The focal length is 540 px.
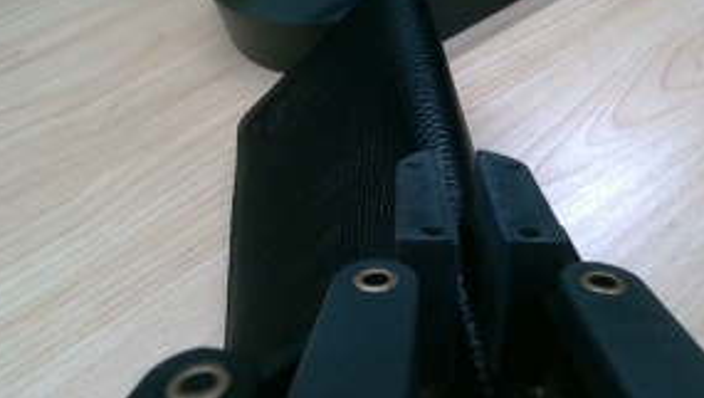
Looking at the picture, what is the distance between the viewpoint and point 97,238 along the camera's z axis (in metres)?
0.22

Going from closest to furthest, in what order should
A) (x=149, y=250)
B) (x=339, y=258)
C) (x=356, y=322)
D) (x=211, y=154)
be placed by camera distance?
1. (x=356, y=322)
2. (x=339, y=258)
3. (x=149, y=250)
4. (x=211, y=154)

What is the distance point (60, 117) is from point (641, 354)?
293mm

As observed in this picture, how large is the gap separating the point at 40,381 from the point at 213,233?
0.07 metres

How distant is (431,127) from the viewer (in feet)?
0.42

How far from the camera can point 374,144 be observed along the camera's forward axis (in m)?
0.15

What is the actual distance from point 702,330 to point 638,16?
15.6 cm

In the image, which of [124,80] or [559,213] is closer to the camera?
[559,213]

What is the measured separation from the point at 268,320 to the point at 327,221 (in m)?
0.03

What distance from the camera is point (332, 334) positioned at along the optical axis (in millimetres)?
64

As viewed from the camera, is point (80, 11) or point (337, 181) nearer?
point (337, 181)

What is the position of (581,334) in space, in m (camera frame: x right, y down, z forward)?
(0.028, 0.016, 0.063)

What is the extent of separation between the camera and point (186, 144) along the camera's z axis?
9.71 inches

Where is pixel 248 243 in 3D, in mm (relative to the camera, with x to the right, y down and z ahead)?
(-34, 15, 184)

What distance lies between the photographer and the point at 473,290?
9.0 centimetres

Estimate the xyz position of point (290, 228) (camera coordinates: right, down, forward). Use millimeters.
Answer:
(-19, 9, 169)

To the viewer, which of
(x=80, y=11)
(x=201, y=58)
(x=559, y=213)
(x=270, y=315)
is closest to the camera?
(x=270, y=315)

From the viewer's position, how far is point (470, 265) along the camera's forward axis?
0.305ft

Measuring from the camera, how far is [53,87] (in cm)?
30.2

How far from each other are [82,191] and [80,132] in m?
0.04

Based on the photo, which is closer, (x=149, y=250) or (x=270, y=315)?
(x=270, y=315)

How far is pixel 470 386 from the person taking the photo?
0.08 meters

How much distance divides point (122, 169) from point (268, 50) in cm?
8.5
